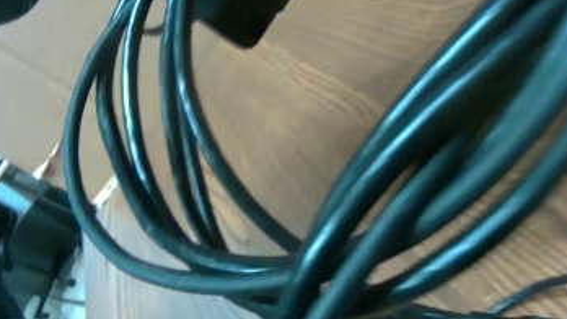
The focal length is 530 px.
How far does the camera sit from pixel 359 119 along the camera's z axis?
1.443 ft

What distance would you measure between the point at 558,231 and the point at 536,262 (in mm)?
19

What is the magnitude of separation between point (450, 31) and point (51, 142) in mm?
667

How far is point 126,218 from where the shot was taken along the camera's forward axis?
30.60 inches

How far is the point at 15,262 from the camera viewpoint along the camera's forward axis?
3524 mm

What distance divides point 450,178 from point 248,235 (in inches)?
16.22

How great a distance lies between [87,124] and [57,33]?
0.143 metres

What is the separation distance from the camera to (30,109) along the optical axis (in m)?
0.828

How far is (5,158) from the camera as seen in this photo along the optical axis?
0.846 m

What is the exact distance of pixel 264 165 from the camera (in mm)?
530

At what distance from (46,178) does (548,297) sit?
81.1 cm

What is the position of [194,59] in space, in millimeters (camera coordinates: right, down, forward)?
(-149, -170, 934)

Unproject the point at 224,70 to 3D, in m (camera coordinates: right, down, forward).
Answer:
(-0.083, -0.127, 0.784)

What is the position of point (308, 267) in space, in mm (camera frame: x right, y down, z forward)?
(4, 18, 89)

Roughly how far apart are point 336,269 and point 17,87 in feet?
2.730

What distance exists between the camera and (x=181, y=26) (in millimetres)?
144

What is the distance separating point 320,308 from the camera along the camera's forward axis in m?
0.088

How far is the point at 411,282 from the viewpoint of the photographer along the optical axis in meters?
0.086
